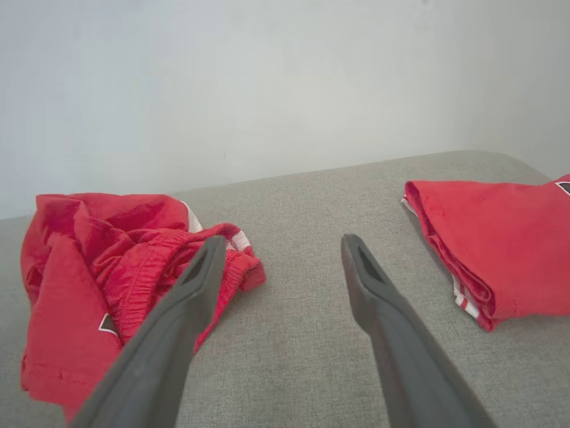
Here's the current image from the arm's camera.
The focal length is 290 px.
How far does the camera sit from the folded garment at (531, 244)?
22.2 cm
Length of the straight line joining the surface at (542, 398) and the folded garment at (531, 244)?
11.6 cm
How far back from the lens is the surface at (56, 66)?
51.8 cm
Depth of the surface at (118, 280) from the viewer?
20.2 cm
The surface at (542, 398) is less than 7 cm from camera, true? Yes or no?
no
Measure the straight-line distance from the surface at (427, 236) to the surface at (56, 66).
64.5 cm
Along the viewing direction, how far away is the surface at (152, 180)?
62.6 cm
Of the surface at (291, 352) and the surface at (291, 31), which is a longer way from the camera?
the surface at (291, 31)
